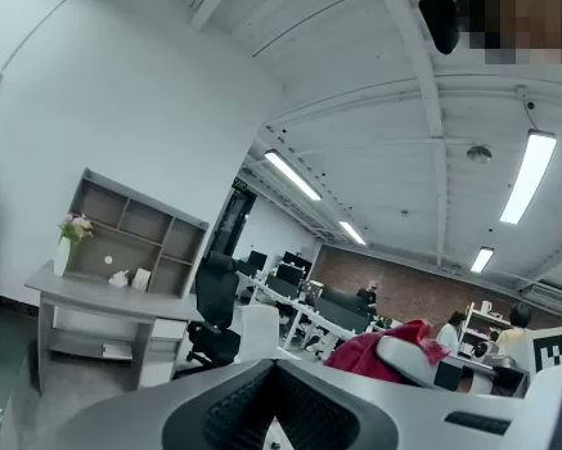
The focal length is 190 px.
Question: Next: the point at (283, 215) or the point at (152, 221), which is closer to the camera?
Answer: The point at (152, 221) sits closer.

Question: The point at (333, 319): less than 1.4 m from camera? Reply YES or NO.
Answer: NO

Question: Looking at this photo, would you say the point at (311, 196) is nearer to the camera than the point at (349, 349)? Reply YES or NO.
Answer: NO

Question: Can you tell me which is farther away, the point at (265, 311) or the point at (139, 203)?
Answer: The point at (265, 311) is further away.

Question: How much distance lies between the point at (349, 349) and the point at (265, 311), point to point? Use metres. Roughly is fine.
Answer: approx 1.3 m

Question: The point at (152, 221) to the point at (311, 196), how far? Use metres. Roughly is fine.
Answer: I get 2.4 m.

